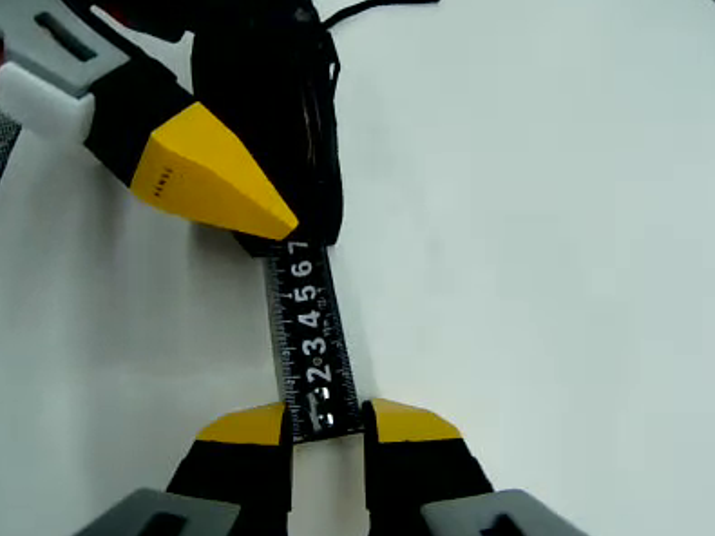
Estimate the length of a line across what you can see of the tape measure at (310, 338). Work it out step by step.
Actual span ≈ 2.3 cm
Opposite edges: (273, 347), (342, 332)
Span in pixels = √((342 - 273)² + (347 - 332)²) = 71 px
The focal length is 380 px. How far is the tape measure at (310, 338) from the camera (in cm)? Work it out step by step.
Depth = focal length · actual span / span in pixels = 380 · 2.3 / 71 = 12.3 cm
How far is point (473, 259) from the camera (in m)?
0.15
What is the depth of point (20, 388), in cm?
12.4
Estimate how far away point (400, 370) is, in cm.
12.9
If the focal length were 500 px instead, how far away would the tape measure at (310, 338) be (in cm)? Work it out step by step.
Depth = focal length · actual span / span in pixels = 500 · 2.3 / 71 = 16.2 cm
